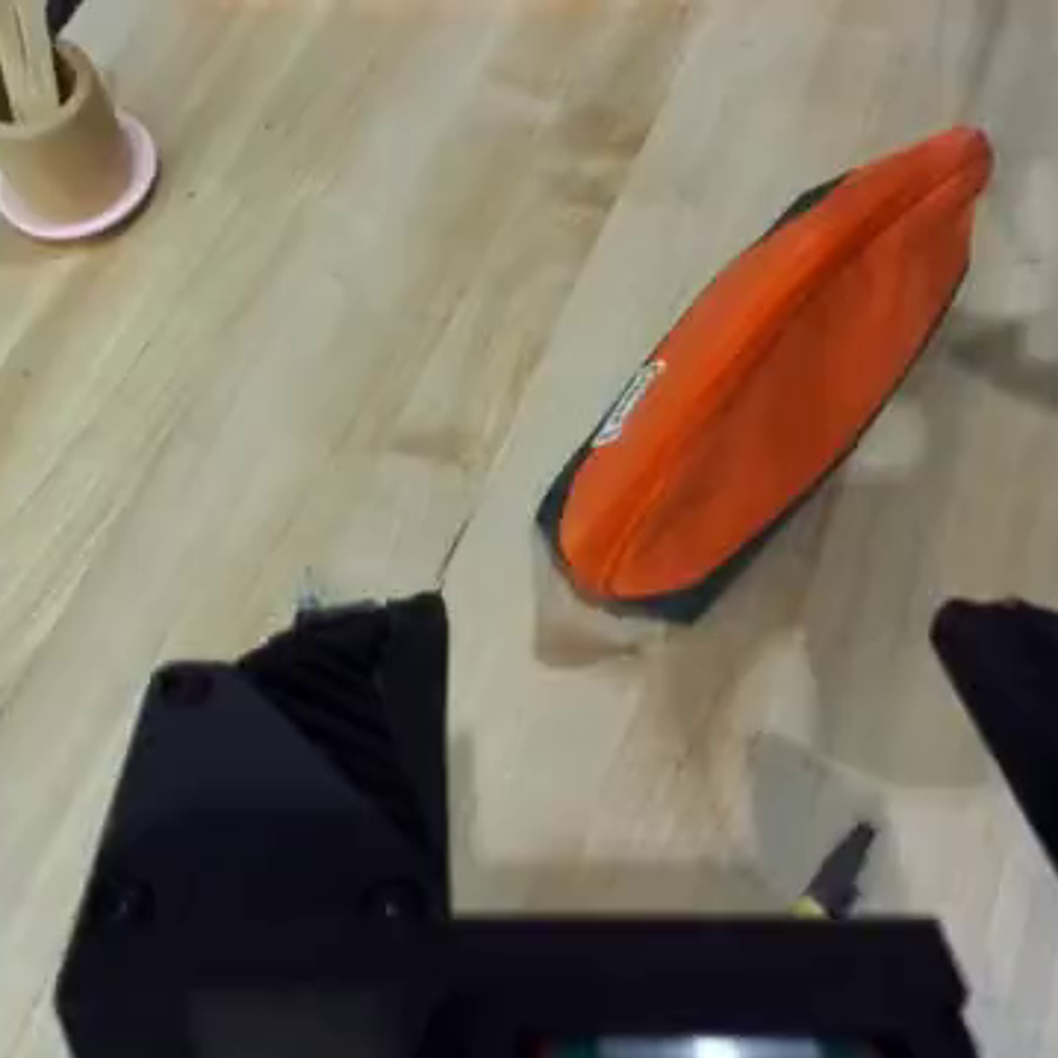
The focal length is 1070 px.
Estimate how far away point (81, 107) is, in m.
0.464
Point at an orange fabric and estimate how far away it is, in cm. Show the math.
Pixel: (782, 363)
Edges: (586, 592), (979, 133)
Size in the image = sqrt((979 - 586)^2 + (592 - 133)^2) = 604 px
True size ≈ 22.7 cm
Distance from the camera = focal length * true size / size in the image = 1070 * 22.7 / 604 = 40.2 cm
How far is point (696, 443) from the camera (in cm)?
35.5
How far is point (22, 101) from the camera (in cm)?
47.7
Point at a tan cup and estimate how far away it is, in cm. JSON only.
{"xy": [60, 157], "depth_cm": 47.3}
